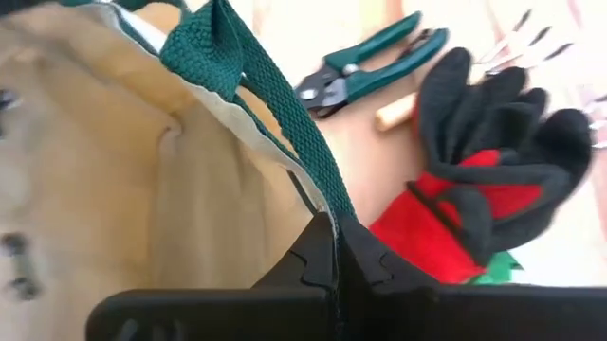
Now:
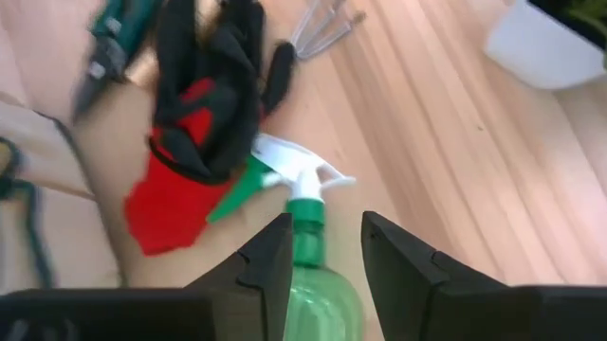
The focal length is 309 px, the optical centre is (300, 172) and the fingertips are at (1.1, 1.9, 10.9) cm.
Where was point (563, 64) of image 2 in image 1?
out of view
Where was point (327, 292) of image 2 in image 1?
out of view
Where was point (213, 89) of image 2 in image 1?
[549, 168]
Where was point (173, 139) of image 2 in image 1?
[470, 202]
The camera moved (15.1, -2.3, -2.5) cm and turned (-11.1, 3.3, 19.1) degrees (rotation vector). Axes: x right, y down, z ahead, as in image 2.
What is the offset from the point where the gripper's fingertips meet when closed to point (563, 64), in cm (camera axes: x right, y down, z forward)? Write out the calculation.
Same point in image 1: out of view, so can't triangulate
Depth ~ 18.9 cm
Right of the camera ~ 16.3 cm
Down from the camera ~ -6.7 cm
From the fingertips = (right, down, depth) - fingertips = (16.3, -6.7, 18.9) - (1.1, 1.9, 10.9) = (15.2, -8.6, 8.0) cm
Is that point where the fingertips would close? no
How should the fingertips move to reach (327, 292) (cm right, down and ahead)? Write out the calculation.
Same point in image 1: out of view, so can't triangulate
Depth ~ 18.0 cm
Right of the camera = (x - centre x) * depth / focal length = (327 - 300) * 18.0 / 309 = 1.6 cm
Down from the camera = (y - centre y) * depth / focal length = (292 - 172) * 18.0 / 309 = 7.0 cm
From the fingertips = (right, down, depth) - fingertips = (1.6, 7.0, 18.0) - (1.1, 1.9, 10.9) = (0.5, 5.1, 7.1) cm
Is that point where the fingertips would close? no
